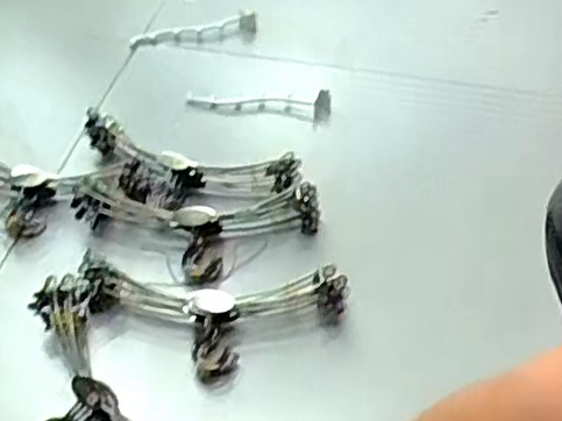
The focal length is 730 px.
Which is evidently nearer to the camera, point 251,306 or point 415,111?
point 251,306

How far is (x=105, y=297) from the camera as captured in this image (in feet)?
2.653

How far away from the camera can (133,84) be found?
1283 mm

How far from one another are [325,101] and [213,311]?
40.7 cm

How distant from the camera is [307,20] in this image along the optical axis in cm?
131.3

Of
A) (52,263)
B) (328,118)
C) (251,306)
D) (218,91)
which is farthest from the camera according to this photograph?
(218,91)

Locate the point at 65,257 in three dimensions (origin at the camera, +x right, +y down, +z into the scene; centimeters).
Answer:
(-25.5, 5.6, 87.2)

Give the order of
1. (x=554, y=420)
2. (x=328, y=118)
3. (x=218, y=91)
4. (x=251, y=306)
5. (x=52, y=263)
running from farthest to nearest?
1. (x=218, y=91)
2. (x=328, y=118)
3. (x=52, y=263)
4. (x=251, y=306)
5. (x=554, y=420)

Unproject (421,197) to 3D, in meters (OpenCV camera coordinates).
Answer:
(0.246, -0.023, 1.274)

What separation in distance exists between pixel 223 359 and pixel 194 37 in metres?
0.617

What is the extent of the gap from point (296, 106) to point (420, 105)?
7.87 inches

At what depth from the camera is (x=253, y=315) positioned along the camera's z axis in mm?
784

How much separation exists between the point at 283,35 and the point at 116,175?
0.538 metres

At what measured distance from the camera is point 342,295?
77.9cm

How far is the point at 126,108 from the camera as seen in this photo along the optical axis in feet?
4.414

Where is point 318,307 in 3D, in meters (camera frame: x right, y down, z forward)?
(0.040, 0.104, 0.783)

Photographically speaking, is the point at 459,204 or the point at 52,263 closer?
the point at 52,263

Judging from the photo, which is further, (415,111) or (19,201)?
(415,111)

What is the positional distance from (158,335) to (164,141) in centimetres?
62.9

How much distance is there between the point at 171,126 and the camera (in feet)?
4.423

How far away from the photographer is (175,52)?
120.7 cm

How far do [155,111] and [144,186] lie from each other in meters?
0.434

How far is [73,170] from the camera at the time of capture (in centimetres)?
101.4
